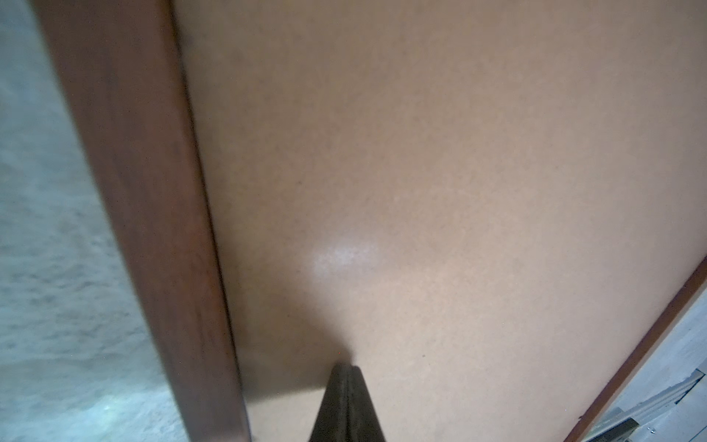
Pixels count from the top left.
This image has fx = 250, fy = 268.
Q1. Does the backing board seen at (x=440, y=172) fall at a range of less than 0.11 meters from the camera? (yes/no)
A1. Yes.

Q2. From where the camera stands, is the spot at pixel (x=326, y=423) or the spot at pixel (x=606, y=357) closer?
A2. Closer: the spot at pixel (x=326, y=423)

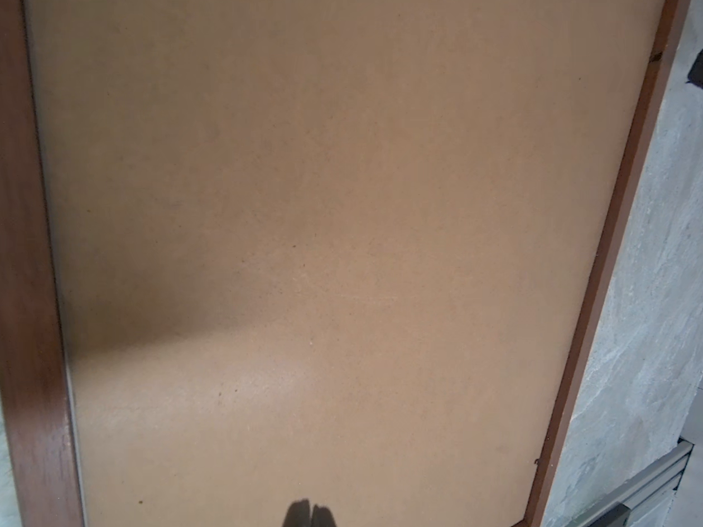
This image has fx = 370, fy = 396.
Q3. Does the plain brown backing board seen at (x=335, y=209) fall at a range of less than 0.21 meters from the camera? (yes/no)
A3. Yes.

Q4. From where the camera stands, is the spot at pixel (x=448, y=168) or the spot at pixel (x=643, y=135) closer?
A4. Closer: the spot at pixel (x=448, y=168)

